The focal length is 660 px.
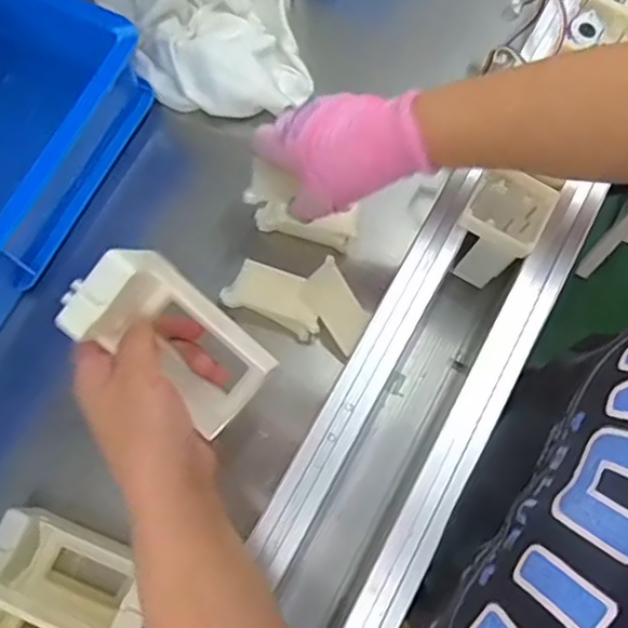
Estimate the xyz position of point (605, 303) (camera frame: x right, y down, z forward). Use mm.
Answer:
(636, -24, 1418)

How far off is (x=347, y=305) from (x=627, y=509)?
31.8 cm

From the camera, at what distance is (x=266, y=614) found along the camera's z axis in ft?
1.08

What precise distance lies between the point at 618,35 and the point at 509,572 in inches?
16.19

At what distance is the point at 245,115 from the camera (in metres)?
0.62

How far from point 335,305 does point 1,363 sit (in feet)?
0.99

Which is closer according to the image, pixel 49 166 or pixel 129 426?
pixel 129 426

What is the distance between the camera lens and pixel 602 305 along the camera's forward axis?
55.91 inches

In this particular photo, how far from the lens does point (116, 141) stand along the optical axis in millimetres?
630

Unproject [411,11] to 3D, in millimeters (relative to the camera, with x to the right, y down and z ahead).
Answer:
(109, -339, 730)

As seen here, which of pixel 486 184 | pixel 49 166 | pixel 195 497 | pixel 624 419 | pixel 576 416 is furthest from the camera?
pixel 49 166

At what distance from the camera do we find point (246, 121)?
0.65 metres

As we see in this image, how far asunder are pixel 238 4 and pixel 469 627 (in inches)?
23.03

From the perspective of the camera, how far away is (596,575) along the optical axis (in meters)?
0.24

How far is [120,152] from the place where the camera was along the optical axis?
0.64m

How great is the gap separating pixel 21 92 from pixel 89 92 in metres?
0.14

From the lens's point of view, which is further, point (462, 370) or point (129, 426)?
point (462, 370)

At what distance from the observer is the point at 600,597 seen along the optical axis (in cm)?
23.4

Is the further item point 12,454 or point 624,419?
point 12,454

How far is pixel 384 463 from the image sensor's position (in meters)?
0.53

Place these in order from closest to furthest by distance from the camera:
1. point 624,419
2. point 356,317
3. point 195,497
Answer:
point 624,419, point 195,497, point 356,317

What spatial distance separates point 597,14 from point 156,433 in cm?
43.5

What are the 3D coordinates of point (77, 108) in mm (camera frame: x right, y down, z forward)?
(-215, -187, 608)
